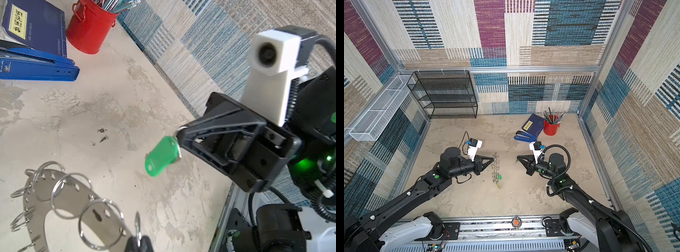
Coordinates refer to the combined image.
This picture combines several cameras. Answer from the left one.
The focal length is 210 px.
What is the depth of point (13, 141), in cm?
31.3
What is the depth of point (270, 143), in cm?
21.0
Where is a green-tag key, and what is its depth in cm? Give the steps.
Pixel: (162, 157)
Edges: (154, 146), (168, 165)
Apparent size = √((168 - 154)² + (165 - 146)²) = 24 px
Physical size ≈ 2.1 cm
Depth = focal length · physical size / apparent size = 210 · 2.1 / 24 = 18.4 cm
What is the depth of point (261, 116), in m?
0.229
